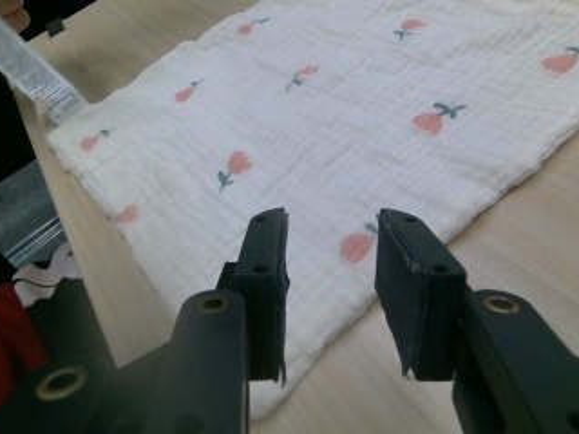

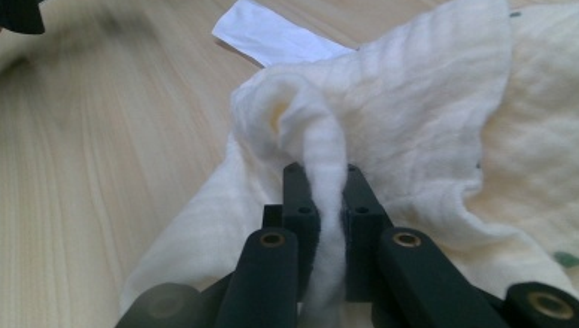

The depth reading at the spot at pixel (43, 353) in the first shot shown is 267 millimetres.
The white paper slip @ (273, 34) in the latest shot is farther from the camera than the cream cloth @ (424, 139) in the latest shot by 83 millimetres.
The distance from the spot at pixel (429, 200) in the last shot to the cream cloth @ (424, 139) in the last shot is 19 millimetres.
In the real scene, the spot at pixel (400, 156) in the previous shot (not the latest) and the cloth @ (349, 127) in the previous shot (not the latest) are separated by 38 millimetres, point to point.
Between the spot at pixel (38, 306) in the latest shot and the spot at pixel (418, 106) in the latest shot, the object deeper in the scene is the spot at pixel (38, 306) in the latest shot.
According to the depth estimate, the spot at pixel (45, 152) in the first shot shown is 305 millimetres from the camera.
